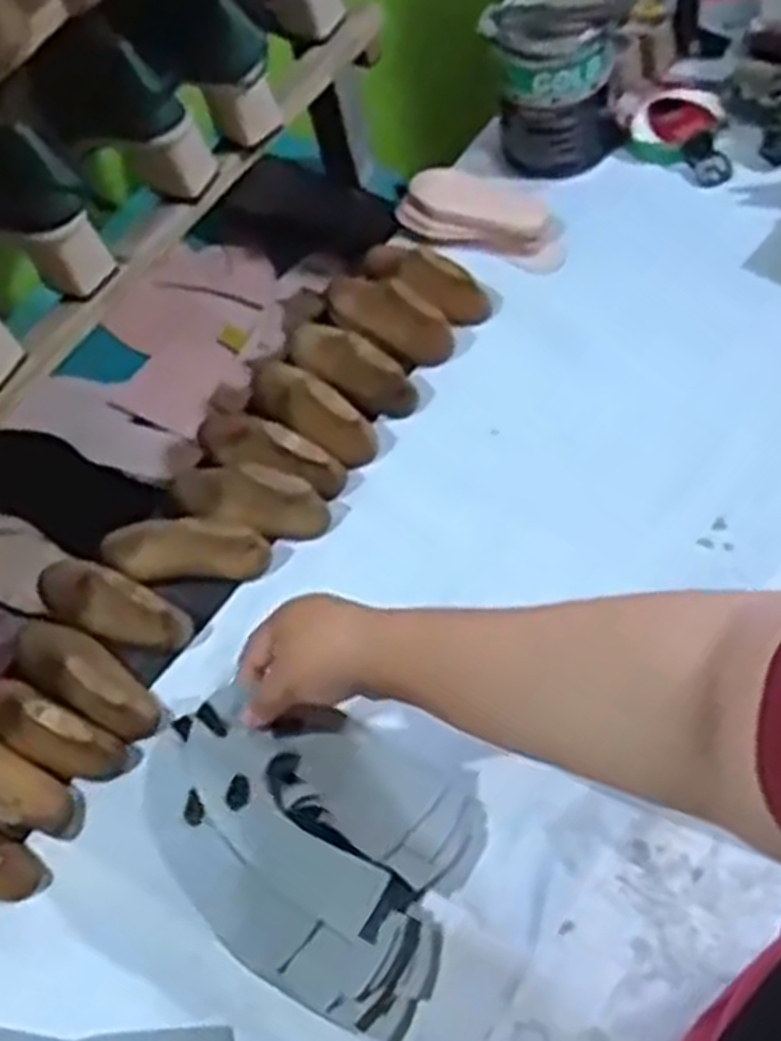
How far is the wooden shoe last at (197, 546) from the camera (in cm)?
86.6
